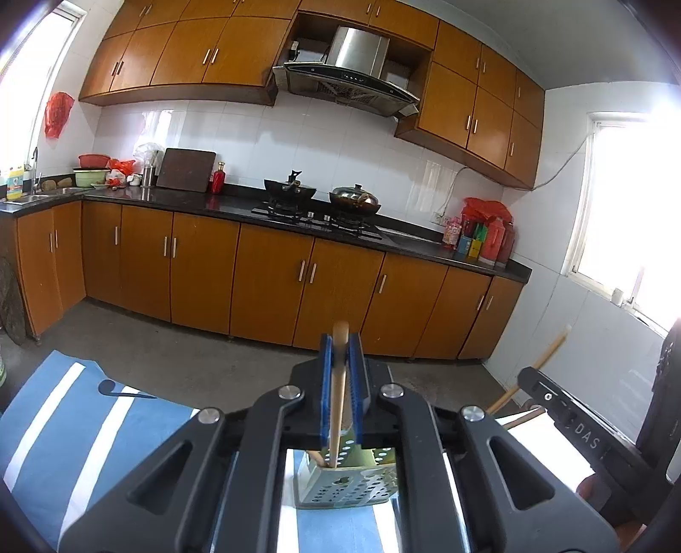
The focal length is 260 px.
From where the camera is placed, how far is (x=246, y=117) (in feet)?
4.86

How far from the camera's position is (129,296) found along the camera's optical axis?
121.9 centimetres

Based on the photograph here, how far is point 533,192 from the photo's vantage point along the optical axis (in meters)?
1.56

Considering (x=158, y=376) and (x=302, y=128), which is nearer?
(x=158, y=376)

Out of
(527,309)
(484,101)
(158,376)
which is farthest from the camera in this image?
(527,309)

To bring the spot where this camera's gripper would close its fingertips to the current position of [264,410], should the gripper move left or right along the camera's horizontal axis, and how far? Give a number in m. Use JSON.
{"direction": "left", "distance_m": 0.021}

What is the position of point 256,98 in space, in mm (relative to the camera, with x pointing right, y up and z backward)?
(-539, 1152, -1330)

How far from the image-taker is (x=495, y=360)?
5.681 ft

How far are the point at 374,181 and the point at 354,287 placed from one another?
0.84m

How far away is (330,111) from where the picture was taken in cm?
155.6

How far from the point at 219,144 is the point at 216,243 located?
33.34 inches

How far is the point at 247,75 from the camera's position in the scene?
1.08 m

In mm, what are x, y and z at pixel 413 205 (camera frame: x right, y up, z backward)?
(554, 543, -1868)

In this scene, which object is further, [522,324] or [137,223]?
[522,324]

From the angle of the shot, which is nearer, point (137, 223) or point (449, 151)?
point (137, 223)

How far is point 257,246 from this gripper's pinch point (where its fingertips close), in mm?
1206

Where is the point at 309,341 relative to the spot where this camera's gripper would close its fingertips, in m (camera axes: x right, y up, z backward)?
(-0.177, -0.340, -1.364)

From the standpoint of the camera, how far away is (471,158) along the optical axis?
1529 mm

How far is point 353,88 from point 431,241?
4.147ft

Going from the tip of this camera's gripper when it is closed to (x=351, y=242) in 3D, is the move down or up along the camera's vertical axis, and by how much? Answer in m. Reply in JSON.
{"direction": "up", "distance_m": 0.214}

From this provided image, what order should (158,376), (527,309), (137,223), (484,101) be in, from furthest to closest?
(527,309)
(484,101)
(137,223)
(158,376)

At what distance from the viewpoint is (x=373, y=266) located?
1378 mm

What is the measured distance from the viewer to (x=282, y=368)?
1371mm

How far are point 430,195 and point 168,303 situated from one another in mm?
1948

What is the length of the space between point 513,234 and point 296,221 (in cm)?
161.1

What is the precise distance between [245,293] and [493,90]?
7.018 feet

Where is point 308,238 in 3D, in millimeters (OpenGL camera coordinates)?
(-153, 194, -1277)
